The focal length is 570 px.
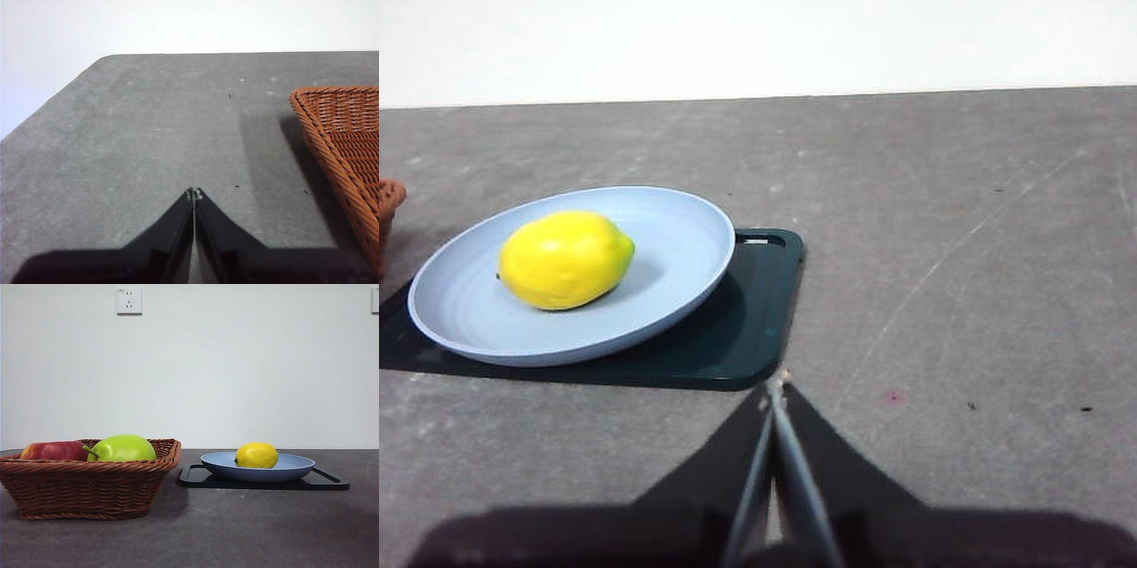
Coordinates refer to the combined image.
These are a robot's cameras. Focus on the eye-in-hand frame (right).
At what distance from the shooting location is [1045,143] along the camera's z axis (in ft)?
1.770

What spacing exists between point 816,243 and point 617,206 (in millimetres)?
157

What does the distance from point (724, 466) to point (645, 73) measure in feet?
2.414

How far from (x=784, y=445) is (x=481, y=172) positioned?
1.900 ft

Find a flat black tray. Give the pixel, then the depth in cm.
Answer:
(751, 320), 34.1 cm

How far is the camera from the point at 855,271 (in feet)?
1.259

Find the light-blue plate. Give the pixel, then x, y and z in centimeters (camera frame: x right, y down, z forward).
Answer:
(687, 257), at (-4.8, -1.8, 38.9)

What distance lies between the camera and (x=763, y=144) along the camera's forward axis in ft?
1.959

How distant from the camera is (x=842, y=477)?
86 mm

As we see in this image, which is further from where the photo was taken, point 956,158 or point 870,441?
point 956,158

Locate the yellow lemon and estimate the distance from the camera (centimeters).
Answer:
[567,260], 33.1 centimeters

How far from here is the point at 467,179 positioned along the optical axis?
57.6 centimetres

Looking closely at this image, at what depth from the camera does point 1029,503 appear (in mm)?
231

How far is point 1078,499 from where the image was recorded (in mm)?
230

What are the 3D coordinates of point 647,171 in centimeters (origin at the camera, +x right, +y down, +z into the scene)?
(-10.7, -11.0, 56.1)

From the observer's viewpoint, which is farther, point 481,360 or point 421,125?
point 421,125

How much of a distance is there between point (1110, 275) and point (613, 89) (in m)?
0.631

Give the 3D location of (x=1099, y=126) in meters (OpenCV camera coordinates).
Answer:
(0.342, -0.158, 0.567)

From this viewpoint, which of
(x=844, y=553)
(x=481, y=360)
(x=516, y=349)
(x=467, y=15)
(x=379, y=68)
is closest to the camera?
(x=844, y=553)

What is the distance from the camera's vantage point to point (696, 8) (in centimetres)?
69.3
